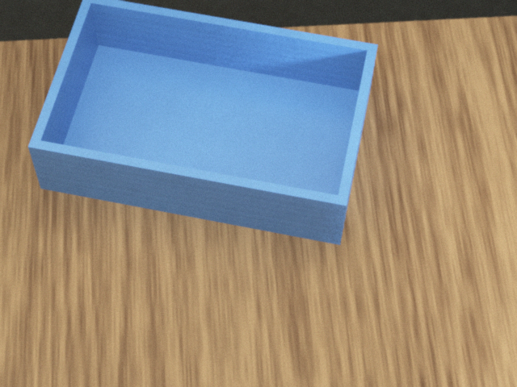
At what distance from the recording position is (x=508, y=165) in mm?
456

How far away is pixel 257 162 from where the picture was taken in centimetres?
45.2

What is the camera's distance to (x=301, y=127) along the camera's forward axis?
0.46 meters

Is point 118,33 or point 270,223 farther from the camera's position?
point 118,33

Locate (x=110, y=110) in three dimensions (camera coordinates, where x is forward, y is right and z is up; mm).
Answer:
(464, -61, 34)

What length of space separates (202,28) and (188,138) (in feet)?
0.15

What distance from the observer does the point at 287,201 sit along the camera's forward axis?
416 millimetres

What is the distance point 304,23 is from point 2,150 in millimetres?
234

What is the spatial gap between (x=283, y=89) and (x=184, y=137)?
1.85 inches

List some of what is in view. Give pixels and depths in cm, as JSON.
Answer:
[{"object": "tray", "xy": [206, 118], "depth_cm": 46.3}]

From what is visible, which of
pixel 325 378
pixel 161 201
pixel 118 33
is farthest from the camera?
pixel 118 33

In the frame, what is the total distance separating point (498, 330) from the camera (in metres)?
0.42

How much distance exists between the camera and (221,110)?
1.525ft

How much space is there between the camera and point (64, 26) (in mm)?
622

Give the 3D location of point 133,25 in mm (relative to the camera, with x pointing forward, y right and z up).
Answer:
(464, -51, 69)

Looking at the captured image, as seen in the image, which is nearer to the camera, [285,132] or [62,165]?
[62,165]

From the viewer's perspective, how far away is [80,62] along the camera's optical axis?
45.8 centimetres

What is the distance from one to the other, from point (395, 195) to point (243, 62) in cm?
8.5
